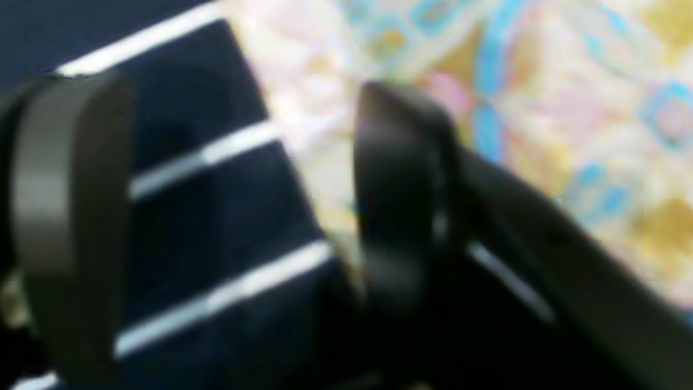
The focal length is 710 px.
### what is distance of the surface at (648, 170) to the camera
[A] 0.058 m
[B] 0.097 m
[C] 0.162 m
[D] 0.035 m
C

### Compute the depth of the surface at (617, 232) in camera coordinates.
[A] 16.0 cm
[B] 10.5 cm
A

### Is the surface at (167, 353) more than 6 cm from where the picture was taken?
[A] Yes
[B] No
A

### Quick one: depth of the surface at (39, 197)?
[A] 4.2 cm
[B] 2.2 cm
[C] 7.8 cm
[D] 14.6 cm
C

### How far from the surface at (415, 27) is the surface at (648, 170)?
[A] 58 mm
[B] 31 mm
A

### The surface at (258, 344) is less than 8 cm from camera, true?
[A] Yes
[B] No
B

